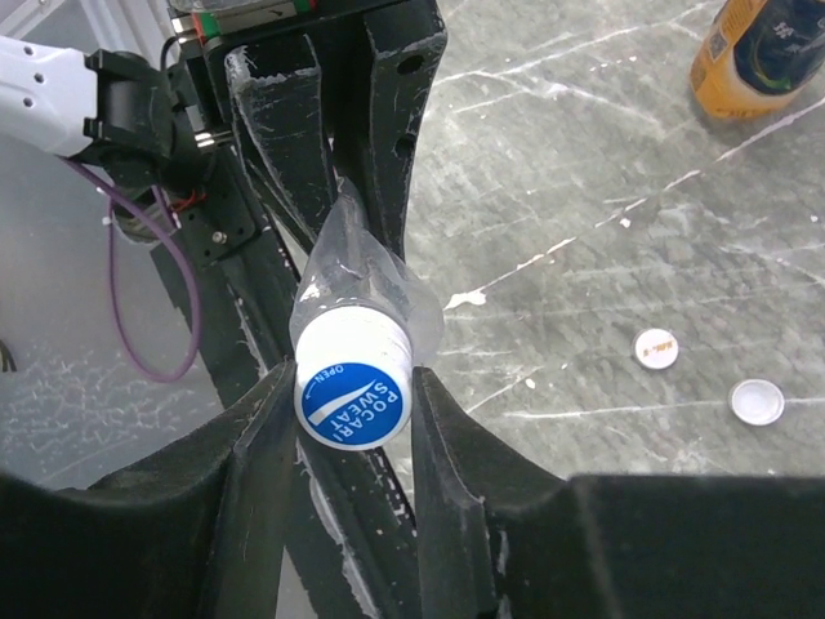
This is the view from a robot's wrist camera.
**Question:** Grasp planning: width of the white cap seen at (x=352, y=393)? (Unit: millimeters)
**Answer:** 27 millimeters

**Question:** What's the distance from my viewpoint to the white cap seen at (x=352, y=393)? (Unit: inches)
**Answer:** 5 inches

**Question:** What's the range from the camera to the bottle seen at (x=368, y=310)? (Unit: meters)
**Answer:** 0.15 meters

